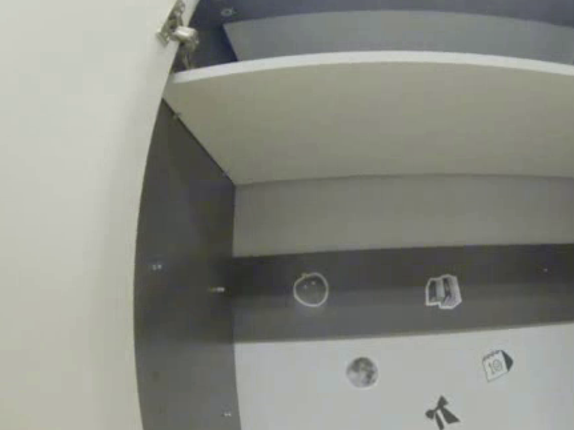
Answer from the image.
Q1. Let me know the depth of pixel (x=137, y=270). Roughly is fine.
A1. roughly 33 cm

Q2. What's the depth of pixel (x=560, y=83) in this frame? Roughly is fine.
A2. roughly 33 cm

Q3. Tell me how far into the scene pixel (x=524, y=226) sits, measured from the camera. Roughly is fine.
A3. roughly 53 cm

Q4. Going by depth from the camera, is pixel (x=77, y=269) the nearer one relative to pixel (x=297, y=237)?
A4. yes

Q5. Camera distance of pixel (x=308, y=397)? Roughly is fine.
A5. roughly 51 cm

